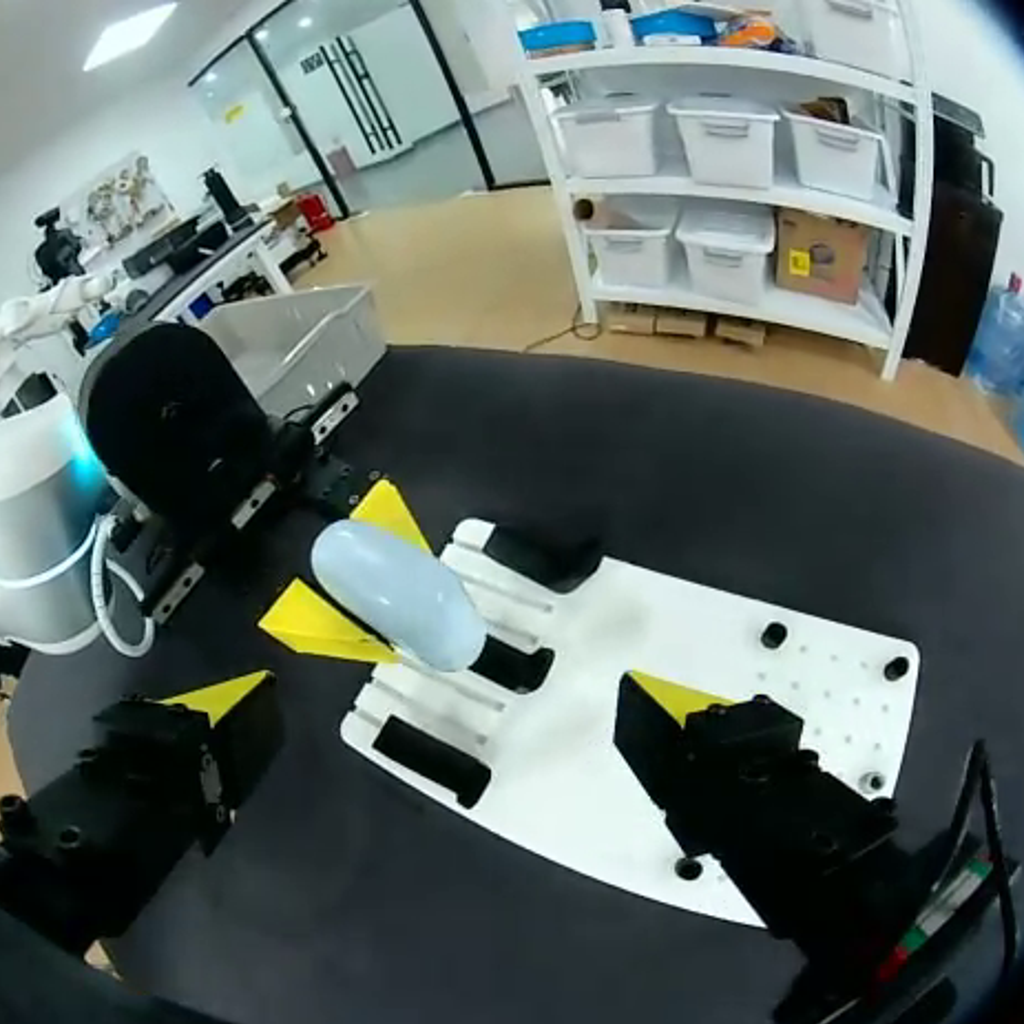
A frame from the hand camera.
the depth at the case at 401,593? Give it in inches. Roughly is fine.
About 5 in from the camera.

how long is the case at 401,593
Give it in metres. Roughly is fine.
0.06 m or so.

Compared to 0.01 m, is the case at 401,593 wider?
yes

